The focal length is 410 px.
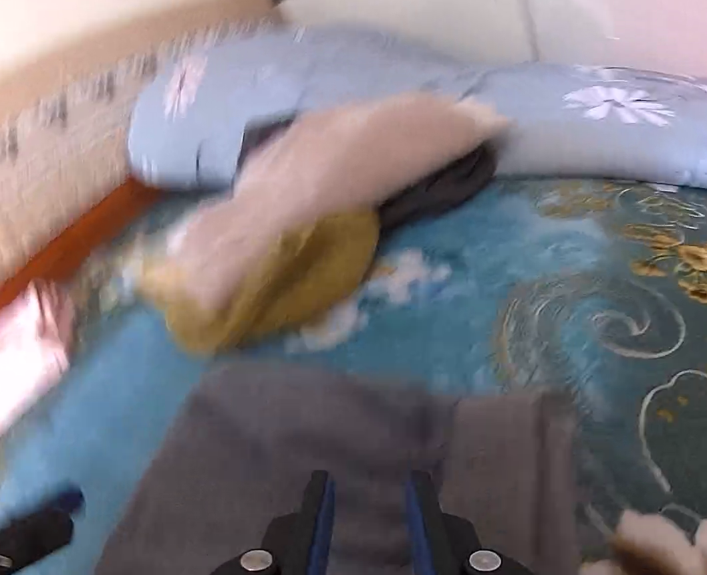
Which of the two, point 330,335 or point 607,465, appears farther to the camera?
point 330,335

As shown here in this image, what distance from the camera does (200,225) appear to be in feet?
1.543

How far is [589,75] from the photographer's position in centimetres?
80.6

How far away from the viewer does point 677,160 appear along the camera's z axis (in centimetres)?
38.3

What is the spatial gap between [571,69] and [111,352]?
1210 mm

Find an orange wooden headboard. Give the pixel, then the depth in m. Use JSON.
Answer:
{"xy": [57, 264], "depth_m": 0.854}

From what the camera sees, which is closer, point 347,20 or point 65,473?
point 65,473

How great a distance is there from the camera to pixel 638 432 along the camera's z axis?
19.1 cm

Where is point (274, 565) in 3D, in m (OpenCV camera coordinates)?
(-0.018, 0.059, 0.073)

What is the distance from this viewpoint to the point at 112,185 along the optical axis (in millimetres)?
961

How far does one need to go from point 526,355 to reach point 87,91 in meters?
1.184

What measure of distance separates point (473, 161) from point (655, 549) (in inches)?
17.90

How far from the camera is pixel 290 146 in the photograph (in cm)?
56.7

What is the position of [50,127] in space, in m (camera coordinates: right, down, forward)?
(-0.756, -0.457, 0.783)

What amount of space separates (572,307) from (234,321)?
29.0cm

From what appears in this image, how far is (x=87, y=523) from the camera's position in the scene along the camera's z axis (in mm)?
254

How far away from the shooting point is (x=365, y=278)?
16.35 inches

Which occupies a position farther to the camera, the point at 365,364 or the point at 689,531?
the point at 365,364
